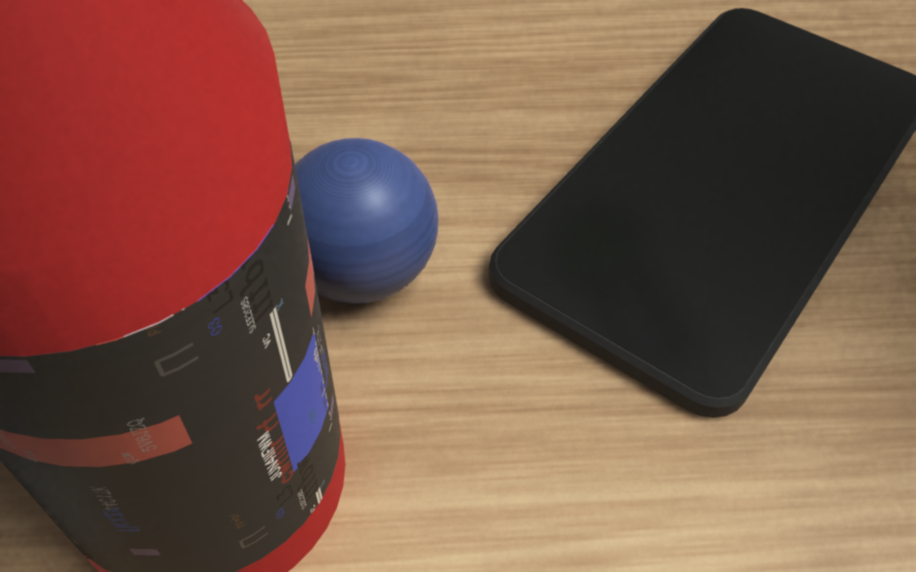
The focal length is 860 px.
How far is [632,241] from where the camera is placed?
0.790 ft

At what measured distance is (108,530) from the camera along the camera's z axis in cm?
15.2

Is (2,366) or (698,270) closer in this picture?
(2,366)

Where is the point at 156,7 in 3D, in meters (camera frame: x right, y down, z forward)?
(-0.034, -0.031, 0.097)

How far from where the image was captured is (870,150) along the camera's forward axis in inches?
10.46

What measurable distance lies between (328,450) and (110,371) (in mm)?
73

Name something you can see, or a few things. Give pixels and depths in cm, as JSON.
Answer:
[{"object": "phone", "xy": [712, 208], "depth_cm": 24.9}]

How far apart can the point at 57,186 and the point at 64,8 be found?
0.061 feet

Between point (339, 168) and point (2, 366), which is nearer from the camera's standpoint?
point (2, 366)

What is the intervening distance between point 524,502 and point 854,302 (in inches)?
4.40

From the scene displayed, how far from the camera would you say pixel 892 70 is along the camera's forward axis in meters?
0.29

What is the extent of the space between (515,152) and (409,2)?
0.09 m

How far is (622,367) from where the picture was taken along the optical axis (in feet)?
0.73

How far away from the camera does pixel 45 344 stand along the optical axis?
106 millimetres

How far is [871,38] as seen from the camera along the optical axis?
0.31 meters

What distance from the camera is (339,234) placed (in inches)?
8.06

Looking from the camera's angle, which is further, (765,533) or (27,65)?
(765,533)

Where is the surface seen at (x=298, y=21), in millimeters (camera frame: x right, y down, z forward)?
(-58, -96, 313)
